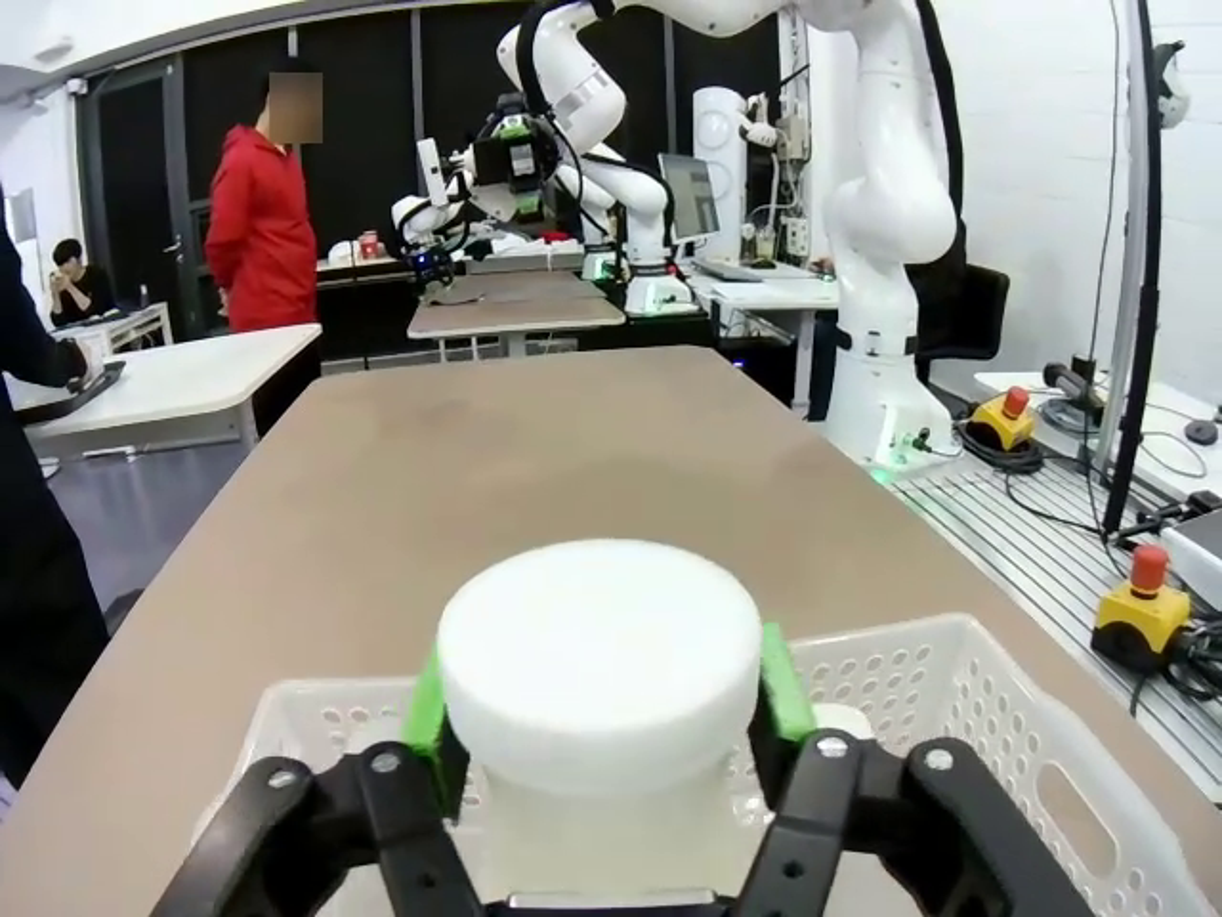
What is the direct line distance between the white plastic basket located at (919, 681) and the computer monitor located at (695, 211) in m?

2.848 meters

